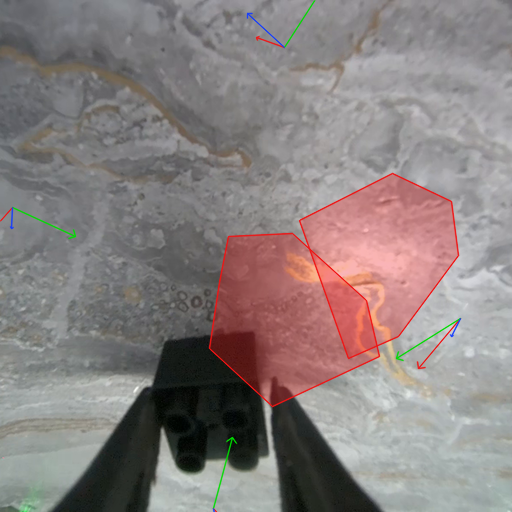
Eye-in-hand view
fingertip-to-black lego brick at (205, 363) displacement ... 0.1 inches left, then 0.7 inches up, then 0.0 inches forward
